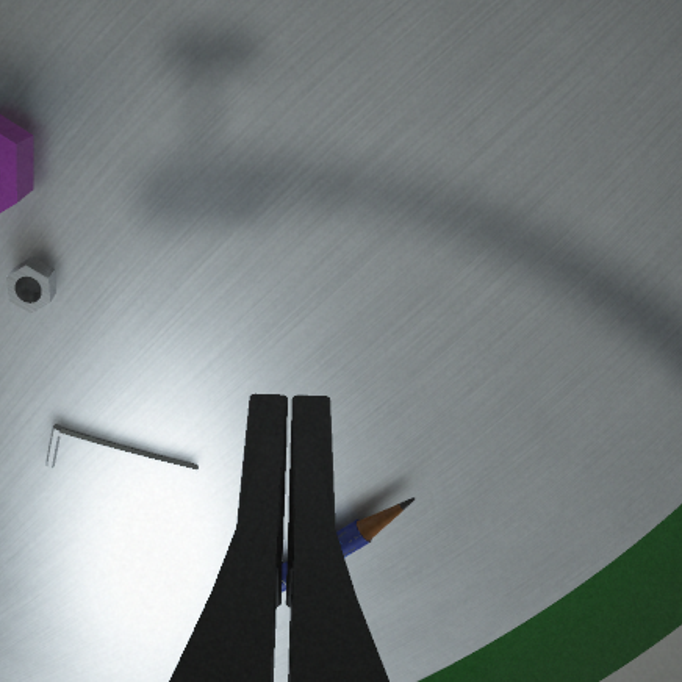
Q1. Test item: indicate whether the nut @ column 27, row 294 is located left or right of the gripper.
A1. left

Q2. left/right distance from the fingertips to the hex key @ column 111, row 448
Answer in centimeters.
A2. 7.6 left

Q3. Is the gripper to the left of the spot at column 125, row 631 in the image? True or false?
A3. false

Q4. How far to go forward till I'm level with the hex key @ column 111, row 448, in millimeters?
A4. 54

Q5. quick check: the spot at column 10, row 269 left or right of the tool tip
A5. left

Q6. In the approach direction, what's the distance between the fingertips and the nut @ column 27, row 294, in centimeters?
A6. 6.4

